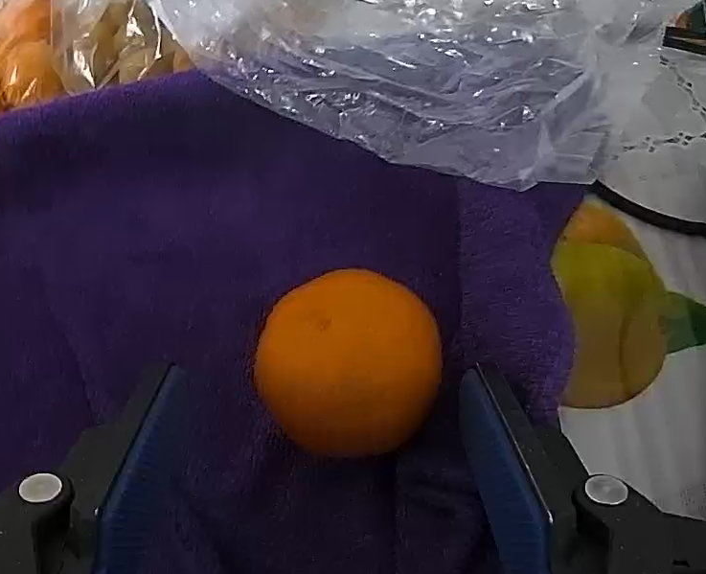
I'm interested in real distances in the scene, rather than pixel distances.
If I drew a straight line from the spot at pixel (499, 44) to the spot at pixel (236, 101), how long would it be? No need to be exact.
0.08 meters
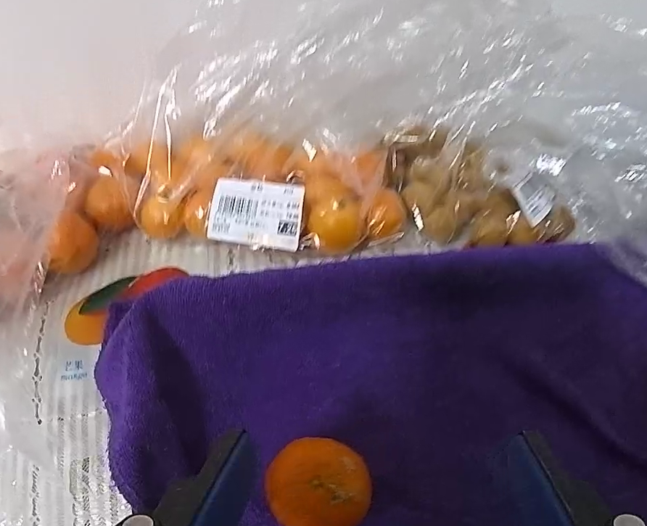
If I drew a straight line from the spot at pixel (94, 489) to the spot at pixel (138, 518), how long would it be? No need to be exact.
0.14 meters
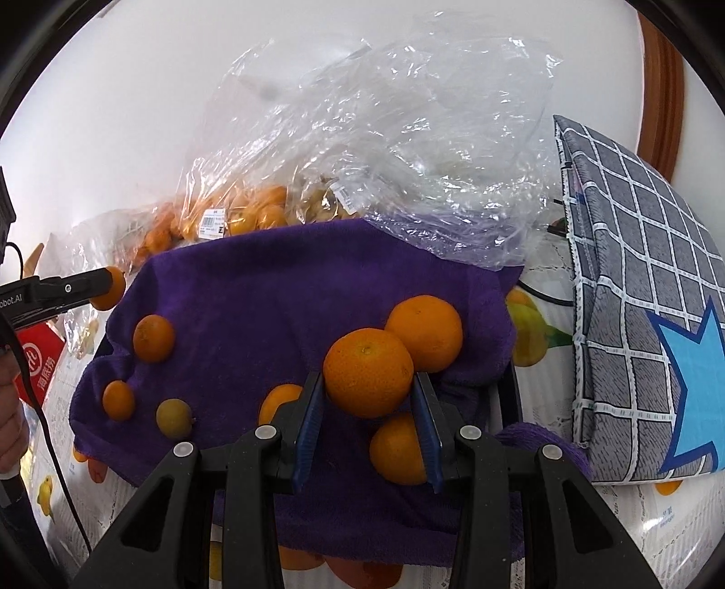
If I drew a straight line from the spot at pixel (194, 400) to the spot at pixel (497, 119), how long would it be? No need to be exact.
0.28 meters
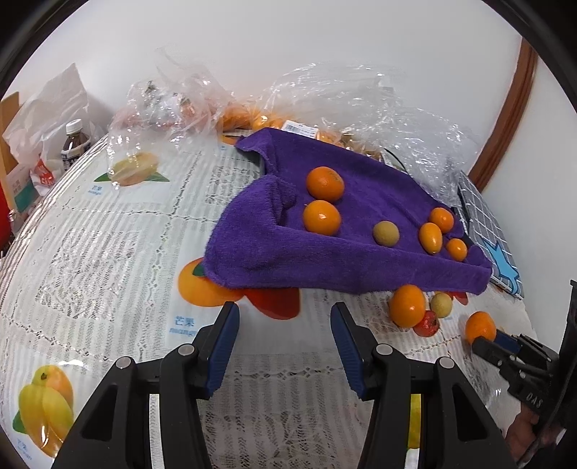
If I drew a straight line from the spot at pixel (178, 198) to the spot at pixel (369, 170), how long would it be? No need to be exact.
0.28 meters
